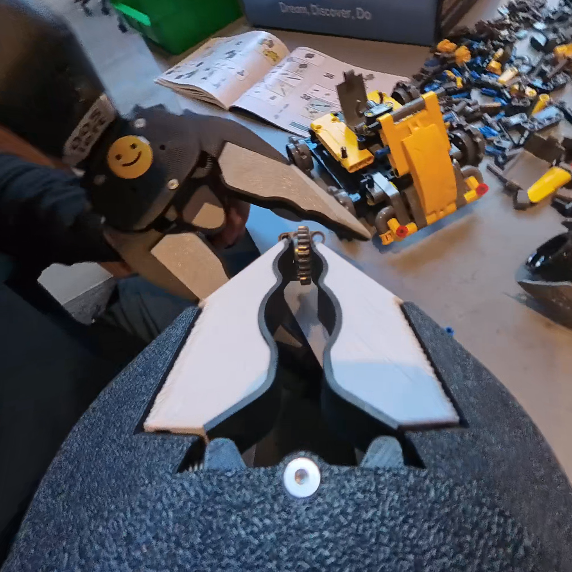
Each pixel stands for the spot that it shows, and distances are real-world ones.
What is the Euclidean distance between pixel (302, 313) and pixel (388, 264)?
Best guess: 74 millimetres.
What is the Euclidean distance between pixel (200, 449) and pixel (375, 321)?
Best guess: 54 millimetres.
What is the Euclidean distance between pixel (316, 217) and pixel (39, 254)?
Best guess: 310 millimetres.
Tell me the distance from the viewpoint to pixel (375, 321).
Roughly 89 millimetres.
